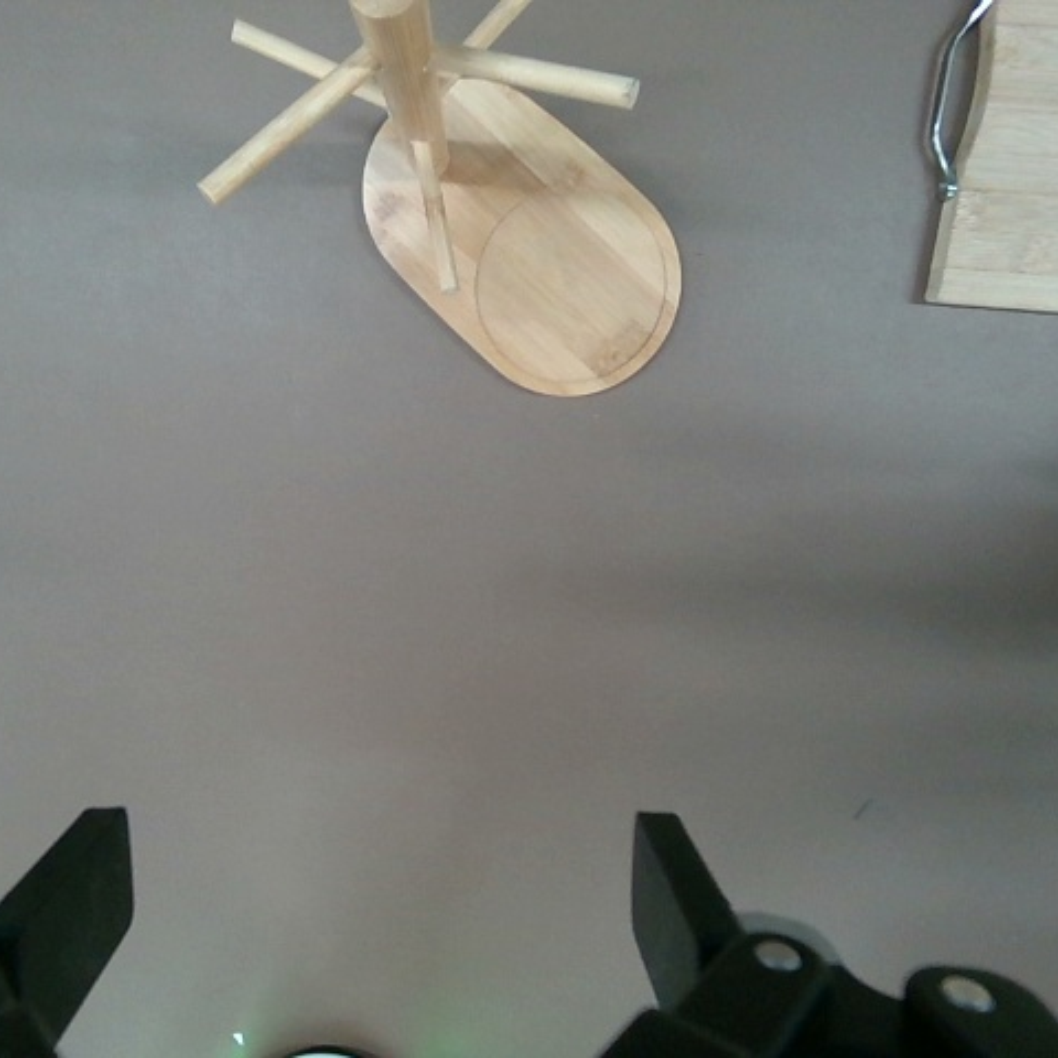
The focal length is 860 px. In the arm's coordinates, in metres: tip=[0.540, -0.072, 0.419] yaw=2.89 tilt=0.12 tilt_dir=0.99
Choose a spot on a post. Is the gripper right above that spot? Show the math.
Post: pixel (415, 89)
Where the gripper would land: (442, 507)
Gap right in the picture ≈ -0.001 m
Gap up in the picture ≈ 0.199 m
Picture right, in the arm's axes = (cos(yaw), sin(yaw)) = (cos(2.89), sin(2.89)) = (-0.969, 0.249)
Picture up, in the arm's axes = (-sin(yaw), cos(yaw)) = (-0.249, -0.969)
Move = gap right · picture right + gap up · picture up = -0.001 · (-0.969, 0.249) + 0.199 · (-0.249, -0.969) = (-0.049, -0.193) m
New position = tip + move = (0.540, -0.072) + (-0.049, -0.193) = (0.491, -0.265) m
Length of the move = √((-0.049)² + (-0.193)²) = 0.199 m
Lined up (within 0.02 m)? 0.199 ≥ 0.02, so no
